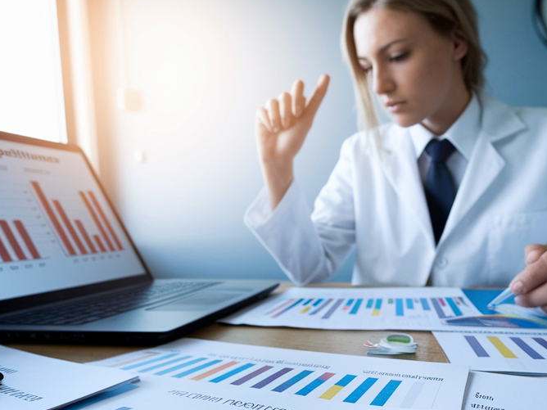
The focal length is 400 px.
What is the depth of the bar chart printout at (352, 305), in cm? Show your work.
Edge pixels: (235, 313), (481, 313)
Real span ~ 30.9 cm
Apparent span = 481 - 235 = 246 px
Depth = focal length * real span / apparent span = 400 * 30.9 / 246 = 50.2 cm
